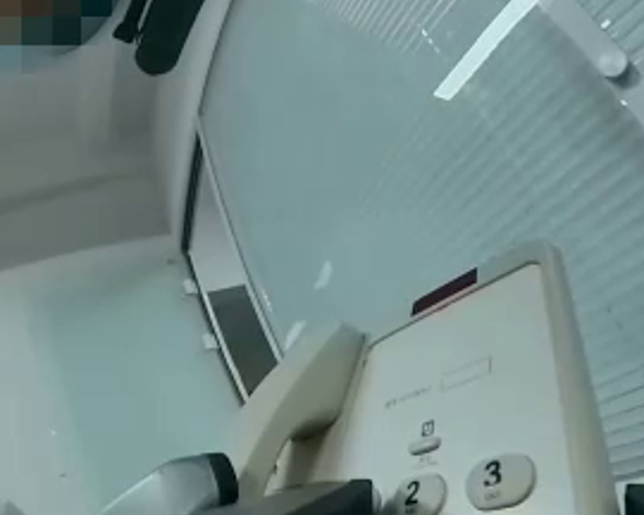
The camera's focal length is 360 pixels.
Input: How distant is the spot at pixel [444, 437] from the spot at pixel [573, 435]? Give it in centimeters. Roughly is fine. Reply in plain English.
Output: Somewhere around 4 centimetres.
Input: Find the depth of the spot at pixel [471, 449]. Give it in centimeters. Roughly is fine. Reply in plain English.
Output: 8 centimetres, roughly.
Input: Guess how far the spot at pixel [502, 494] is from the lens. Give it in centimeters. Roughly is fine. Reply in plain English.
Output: 6 centimetres.
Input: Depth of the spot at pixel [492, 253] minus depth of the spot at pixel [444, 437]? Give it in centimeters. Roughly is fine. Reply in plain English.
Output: Roughly 35 centimetres farther from the camera.
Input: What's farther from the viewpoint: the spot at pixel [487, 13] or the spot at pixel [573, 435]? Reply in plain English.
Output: It would be the spot at pixel [487, 13].
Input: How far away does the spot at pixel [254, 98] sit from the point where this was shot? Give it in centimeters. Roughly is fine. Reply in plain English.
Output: The spot at pixel [254, 98] sits about 102 centimetres away.
